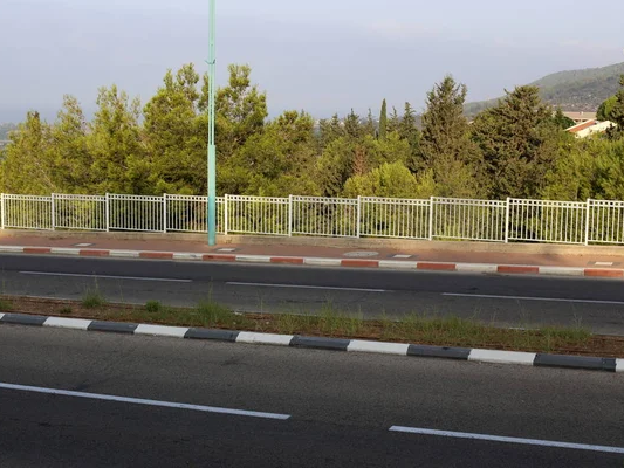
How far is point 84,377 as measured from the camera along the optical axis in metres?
7.84

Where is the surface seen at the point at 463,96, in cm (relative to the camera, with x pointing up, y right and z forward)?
(969, 1064, 5798)

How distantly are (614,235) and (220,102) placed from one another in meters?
18.1

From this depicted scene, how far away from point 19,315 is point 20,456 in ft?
17.0

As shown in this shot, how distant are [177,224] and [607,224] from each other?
11.5 m

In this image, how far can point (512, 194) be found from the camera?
46.0 m

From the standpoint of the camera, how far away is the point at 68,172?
35995 millimetres

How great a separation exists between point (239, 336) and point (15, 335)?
2.69 metres

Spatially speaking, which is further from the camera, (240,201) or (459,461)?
(240,201)

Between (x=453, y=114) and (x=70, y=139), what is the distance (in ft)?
94.7

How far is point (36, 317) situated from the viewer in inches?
409

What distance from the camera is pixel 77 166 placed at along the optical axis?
34718 mm

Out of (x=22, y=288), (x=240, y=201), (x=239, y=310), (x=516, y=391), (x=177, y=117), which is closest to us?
(x=516, y=391)

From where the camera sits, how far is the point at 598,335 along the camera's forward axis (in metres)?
9.62

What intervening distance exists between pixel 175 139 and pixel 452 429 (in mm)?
26018

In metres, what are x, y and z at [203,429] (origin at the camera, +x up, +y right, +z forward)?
(-1.50, -0.83, 6.26)

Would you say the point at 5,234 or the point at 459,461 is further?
the point at 5,234

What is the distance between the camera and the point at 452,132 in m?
56.2

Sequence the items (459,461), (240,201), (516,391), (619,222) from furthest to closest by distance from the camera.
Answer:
(240,201) > (619,222) > (516,391) > (459,461)

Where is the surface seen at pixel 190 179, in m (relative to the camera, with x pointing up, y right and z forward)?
(2.09, -4.67, 31.50)

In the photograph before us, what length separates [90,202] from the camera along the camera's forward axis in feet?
79.7

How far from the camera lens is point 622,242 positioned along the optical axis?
1909 cm

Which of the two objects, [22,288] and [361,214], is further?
[361,214]
